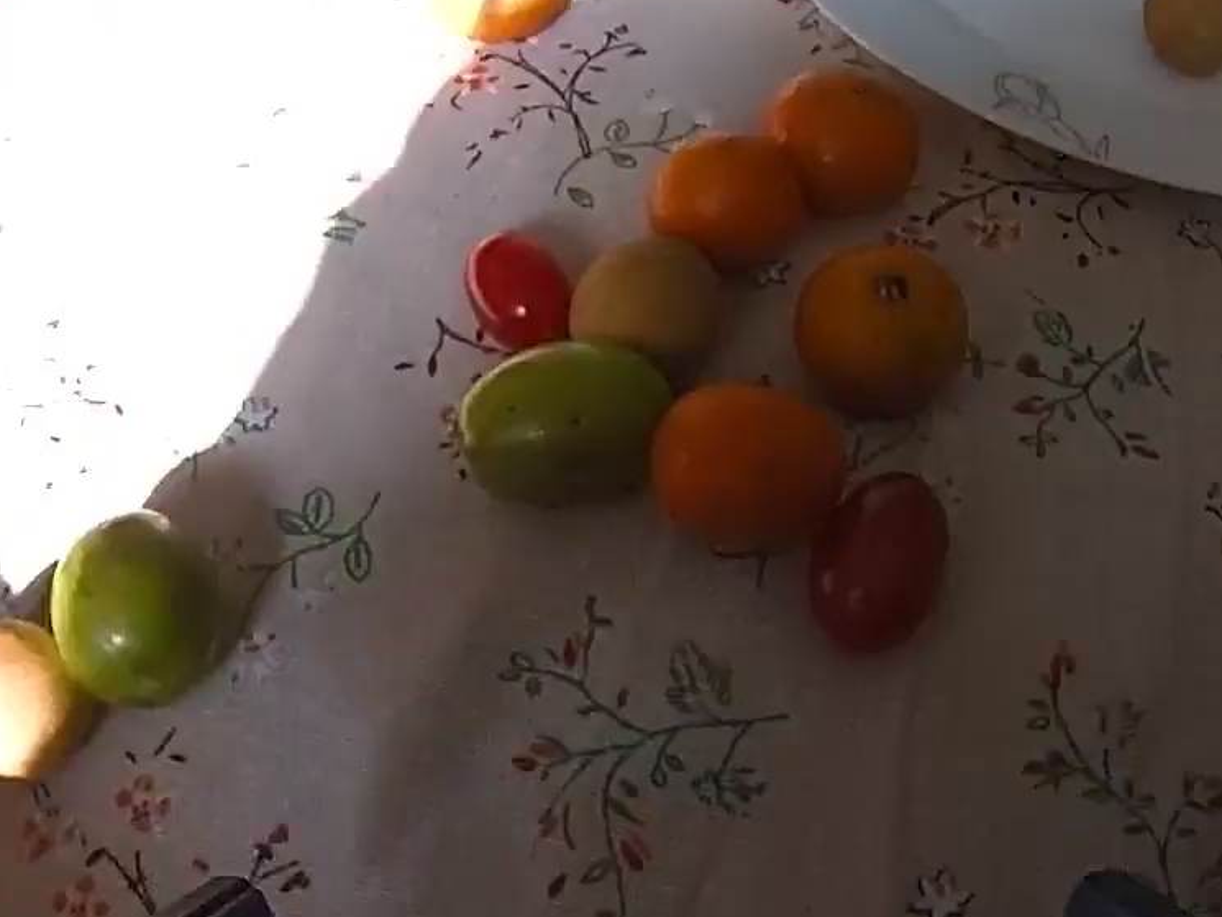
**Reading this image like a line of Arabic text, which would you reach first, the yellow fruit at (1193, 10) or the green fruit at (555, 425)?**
the yellow fruit

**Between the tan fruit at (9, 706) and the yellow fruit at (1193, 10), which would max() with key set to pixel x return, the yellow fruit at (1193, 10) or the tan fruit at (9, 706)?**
the yellow fruit

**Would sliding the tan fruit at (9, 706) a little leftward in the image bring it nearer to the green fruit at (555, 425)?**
no

